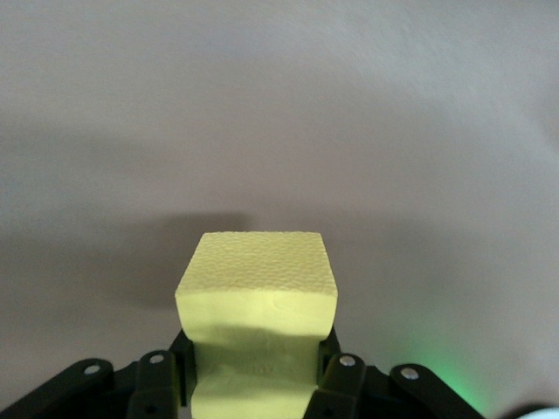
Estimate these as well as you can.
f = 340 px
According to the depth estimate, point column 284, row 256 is 14 cm from the camera.
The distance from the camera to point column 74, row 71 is 20 cm.
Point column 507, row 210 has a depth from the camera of 29 cm.
